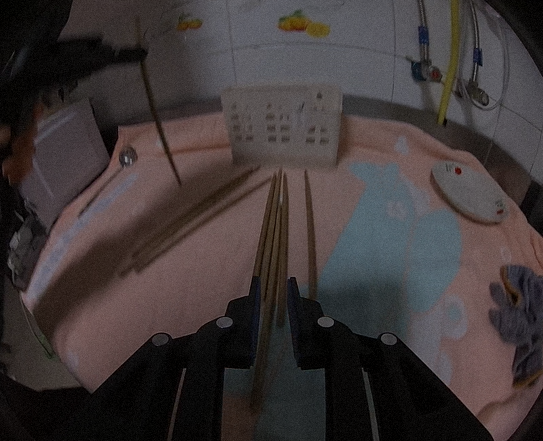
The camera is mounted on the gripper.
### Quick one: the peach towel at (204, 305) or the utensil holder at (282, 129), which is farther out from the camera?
utensil holder

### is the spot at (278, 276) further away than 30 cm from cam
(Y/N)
N

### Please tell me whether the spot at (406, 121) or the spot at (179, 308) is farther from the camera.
spot at (406, 121)

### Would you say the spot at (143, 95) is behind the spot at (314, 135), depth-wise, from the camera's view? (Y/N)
Y

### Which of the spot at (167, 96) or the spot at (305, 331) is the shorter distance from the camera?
spot at (305, 331)

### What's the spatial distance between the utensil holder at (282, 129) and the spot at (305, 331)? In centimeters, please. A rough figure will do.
30

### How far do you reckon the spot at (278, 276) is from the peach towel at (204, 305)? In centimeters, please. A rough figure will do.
8

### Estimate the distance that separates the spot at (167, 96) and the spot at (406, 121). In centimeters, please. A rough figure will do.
55

